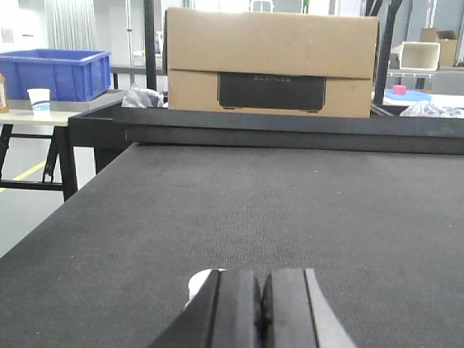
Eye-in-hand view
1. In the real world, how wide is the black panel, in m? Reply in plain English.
I'd put it at 0.08 meters.
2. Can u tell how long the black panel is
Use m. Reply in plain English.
Best guess, 0.26 meters.
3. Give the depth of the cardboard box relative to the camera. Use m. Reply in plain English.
It's about 0.96 meters away.
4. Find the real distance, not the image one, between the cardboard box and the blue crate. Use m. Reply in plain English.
It's about 0.92 meters.
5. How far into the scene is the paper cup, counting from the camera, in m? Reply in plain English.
The camera is 1.44 meters from the paper cup.
